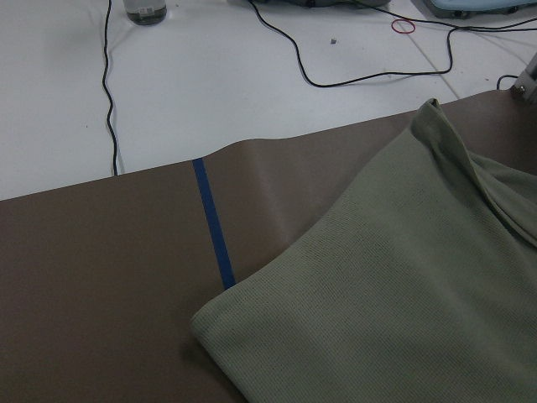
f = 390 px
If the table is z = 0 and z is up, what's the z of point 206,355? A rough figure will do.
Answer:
0.00 m.
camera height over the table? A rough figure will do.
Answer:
0.31 m.
